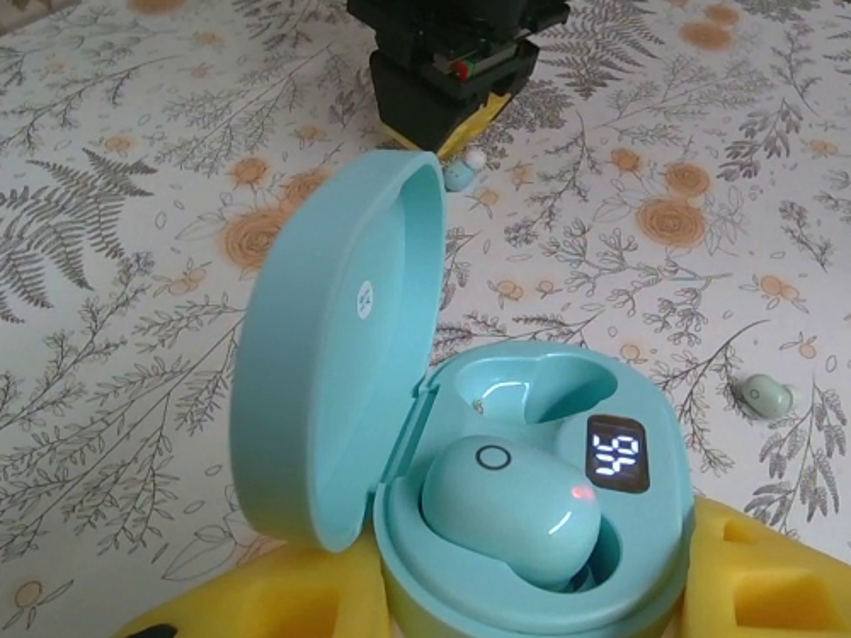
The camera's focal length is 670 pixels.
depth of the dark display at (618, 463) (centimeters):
8.7
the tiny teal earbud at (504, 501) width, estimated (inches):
0.5
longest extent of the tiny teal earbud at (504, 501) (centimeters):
2.0
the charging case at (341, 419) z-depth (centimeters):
8.1
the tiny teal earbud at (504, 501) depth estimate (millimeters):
72
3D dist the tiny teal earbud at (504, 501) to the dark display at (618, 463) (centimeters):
2.1
